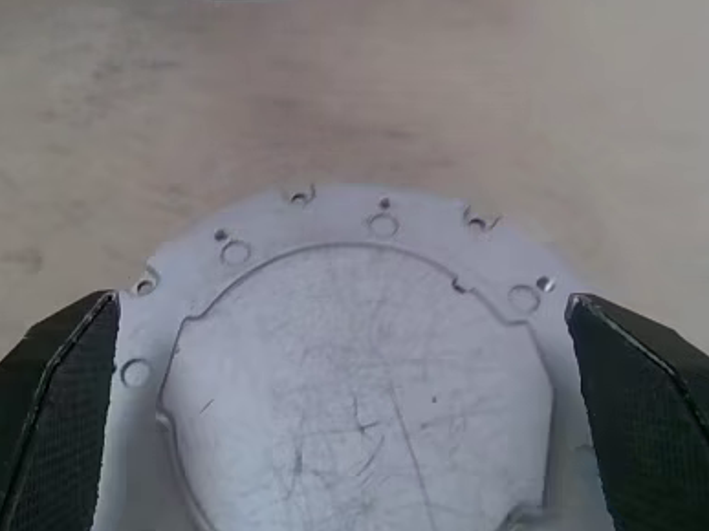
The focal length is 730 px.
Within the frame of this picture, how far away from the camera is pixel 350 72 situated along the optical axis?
0.188 m

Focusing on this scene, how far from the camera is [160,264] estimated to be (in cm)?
11.9

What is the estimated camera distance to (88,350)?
9.1 cm

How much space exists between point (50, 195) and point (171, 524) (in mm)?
98

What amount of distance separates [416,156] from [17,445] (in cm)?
12.5

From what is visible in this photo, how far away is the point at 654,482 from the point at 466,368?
0.098 ft

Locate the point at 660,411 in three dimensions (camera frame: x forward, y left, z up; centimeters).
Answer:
(8.5, -3.3, -1.6)

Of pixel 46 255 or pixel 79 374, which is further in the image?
pixel 46 255

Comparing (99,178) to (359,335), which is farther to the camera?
(99,178)

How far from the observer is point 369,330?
0.111 m

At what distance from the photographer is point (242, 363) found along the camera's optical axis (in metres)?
0.108

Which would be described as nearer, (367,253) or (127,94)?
(367,253)

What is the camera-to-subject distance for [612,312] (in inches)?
4.09

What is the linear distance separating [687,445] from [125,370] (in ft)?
0.251

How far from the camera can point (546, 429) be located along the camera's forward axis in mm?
105

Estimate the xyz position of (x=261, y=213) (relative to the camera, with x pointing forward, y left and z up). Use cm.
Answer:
(12.1, 1.6, 0.9)

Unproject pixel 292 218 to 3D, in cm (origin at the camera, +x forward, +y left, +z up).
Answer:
(12.1, 1.1, 0.8)

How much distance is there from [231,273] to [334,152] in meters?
0.067

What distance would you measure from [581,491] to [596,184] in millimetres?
86

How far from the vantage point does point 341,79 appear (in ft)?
0.612

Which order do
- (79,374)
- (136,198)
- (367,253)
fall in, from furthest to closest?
(136,198) → (367,253) → (79,374)

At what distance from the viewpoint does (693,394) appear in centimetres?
8.2

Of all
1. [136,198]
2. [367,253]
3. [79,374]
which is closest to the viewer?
[79,374]
